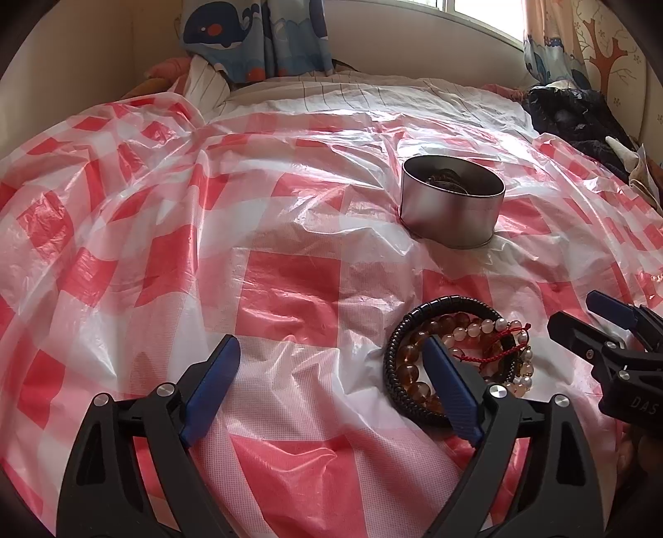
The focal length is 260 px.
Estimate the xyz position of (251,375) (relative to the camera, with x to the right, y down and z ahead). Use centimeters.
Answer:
(-3.7, 5.0, 11.0)

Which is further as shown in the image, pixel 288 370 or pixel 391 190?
pixel 391 190

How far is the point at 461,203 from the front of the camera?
169 millimetres

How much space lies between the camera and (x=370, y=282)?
0.492 ft

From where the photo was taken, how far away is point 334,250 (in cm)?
15.9

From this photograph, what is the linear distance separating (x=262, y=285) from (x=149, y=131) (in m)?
0.42

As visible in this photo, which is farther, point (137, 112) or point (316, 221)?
point (137, 112)

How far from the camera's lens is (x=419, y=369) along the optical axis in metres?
0.12

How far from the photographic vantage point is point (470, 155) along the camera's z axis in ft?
1.00

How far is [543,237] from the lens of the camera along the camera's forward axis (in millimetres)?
186

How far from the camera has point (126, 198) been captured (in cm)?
23.0

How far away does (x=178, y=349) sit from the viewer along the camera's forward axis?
104 mm

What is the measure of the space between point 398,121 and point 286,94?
39.9 centimetres

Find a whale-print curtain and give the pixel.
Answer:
(248, 33)

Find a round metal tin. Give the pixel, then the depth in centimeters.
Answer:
[451,207], 17.5 centimeters

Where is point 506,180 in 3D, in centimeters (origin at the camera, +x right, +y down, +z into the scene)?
(22.5, -11.4, 25.3)

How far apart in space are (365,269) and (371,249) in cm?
1.5

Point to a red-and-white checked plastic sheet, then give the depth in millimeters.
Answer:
[290,289], 145 millimeters

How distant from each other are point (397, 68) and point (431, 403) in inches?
45.71

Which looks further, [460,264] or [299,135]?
[299,135]
